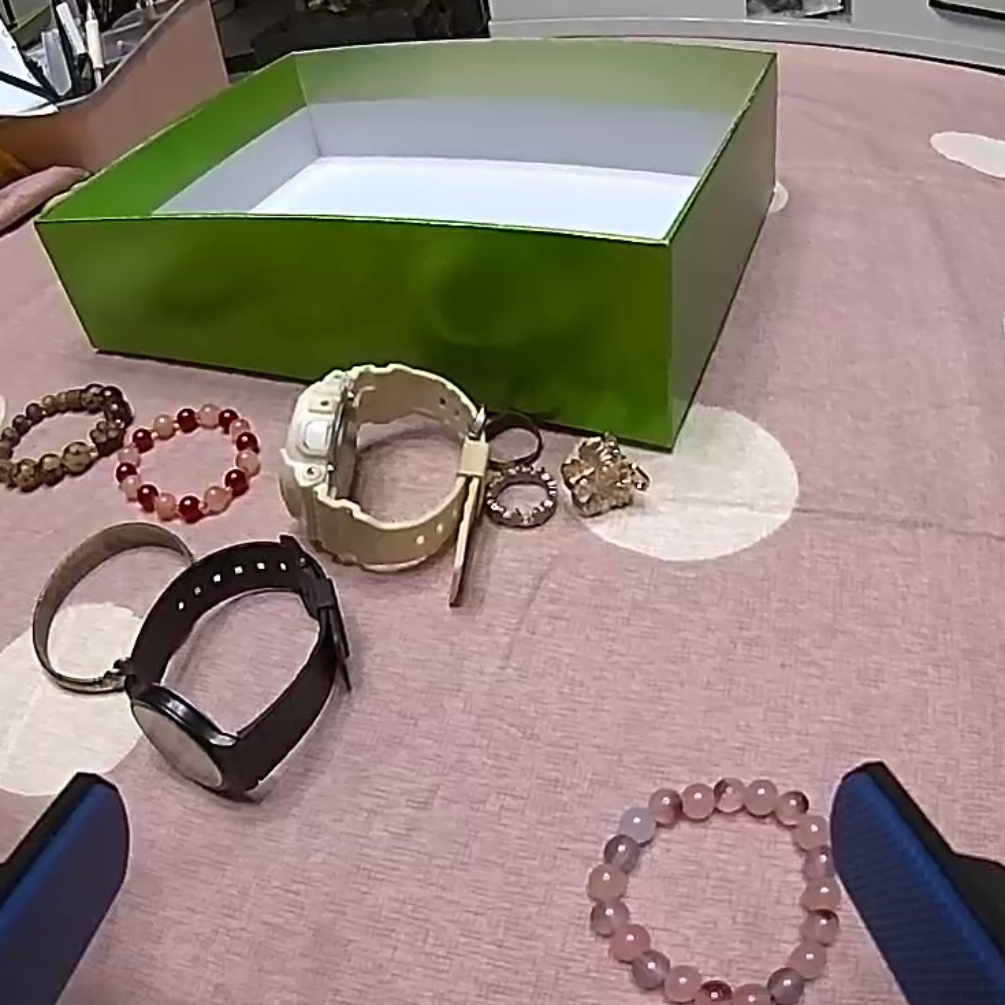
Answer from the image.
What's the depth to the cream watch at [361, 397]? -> 26.5cm.
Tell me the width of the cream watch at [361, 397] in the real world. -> 5.8cm.
